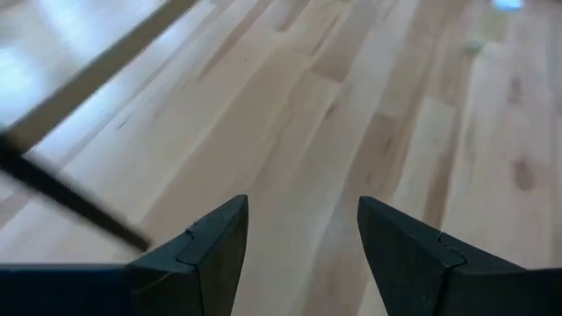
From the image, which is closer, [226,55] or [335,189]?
[335,189]

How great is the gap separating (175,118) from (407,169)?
0.225m

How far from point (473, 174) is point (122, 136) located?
330mm

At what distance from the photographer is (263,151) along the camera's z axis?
0.865 ft

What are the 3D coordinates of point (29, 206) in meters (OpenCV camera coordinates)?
(-0.204, 0.037, 0.226)

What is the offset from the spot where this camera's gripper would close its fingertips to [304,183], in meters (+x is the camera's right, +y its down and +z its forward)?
(0.009, 0.001, 0.141)

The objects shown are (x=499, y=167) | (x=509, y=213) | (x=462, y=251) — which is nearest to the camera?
(x=462, y=251)

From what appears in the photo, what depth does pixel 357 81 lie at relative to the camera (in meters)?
0.314

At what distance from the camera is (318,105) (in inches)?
11.57

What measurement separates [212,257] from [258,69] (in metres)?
0.279

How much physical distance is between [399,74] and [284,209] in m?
0.211

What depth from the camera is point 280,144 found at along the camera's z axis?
0.269 m

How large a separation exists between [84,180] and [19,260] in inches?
2.75

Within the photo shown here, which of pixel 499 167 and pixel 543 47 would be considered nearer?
pixel 499 167

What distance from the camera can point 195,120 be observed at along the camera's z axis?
276 millimetres

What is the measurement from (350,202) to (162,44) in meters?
0.271

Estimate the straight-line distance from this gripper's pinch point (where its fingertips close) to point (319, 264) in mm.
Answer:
126

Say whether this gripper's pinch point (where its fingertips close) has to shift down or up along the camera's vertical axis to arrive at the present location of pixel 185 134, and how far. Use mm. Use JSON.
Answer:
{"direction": "up", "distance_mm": 43}

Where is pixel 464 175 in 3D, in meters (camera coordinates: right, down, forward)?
(0.170, 0.014, 0.264)

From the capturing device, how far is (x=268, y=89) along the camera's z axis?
0.986ft

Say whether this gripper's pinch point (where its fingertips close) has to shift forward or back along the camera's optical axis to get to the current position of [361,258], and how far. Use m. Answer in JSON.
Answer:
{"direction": "forward", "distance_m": 0.113}

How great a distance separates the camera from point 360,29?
0.360 metres

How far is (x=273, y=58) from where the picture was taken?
32.4 centimetres

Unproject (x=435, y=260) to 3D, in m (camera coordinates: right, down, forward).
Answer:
(0.034, 0.022, 0.063)

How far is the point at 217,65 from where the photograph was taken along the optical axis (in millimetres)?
313

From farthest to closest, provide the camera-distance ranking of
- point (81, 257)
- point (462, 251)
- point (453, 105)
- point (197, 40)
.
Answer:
point (197, 40) → point (453, 105) → point (81, 257) → point (462, 251)

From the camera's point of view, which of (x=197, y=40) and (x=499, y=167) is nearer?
(x=499, y=167)
